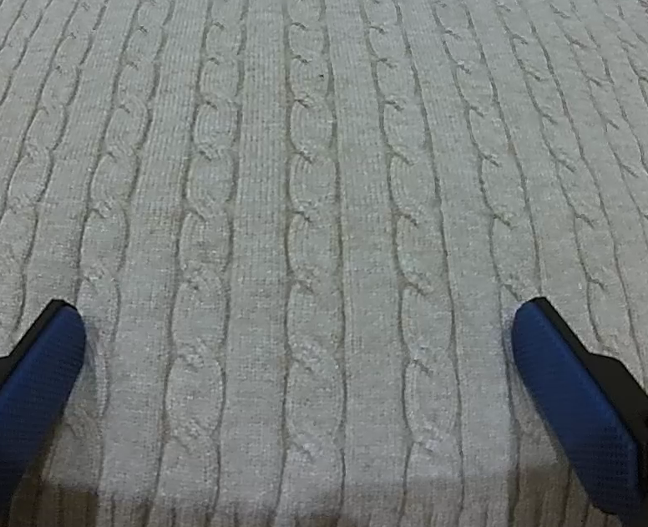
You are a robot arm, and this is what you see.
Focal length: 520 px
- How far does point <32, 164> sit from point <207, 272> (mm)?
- 63 mm
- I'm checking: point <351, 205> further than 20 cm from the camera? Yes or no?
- no
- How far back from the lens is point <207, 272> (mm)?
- 118 mm
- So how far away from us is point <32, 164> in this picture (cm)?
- 12.8 cm
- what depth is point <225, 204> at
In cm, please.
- 12.7 cm
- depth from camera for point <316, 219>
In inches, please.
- 5.0 in
